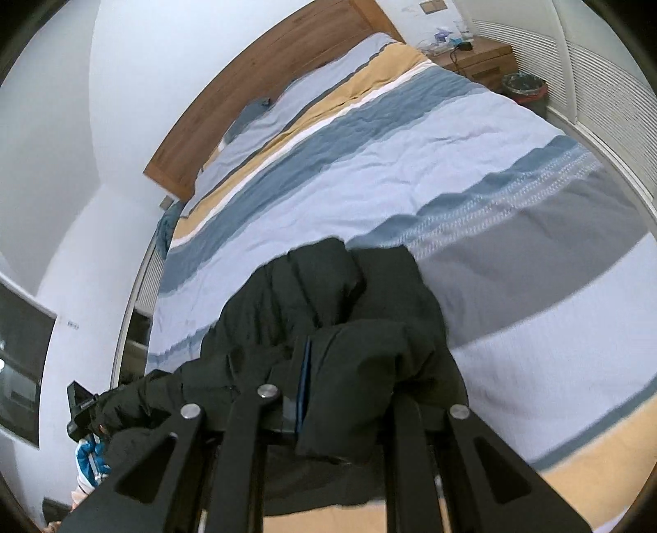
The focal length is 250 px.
[request] Tell me which of the spot at (358, 207) and the spot at (174, 303) is more distant from the lens.
a) the spot at (174, 303)
b) the spot at (358, 207)
[reply] a
[request] Okay, the spot at (131, 181) versus the spot at (410, 176): which one's closer to the camera?
a) the spot at (410, 176)
b) the spot at (131, 181)
[reply] a
[request] Can you tell how much farther the camera is from the spot at (313, 79) than from the spot at (503, 333)?
a) 124.6 centimetres
b) 66.4 centimetres
[reply] b
[request] How far back from the lens is the spot at (491, 299)?
a) 75.9 centimetres
b) 46.5 centimetres
c) 28.4 centimetres
[reply] c
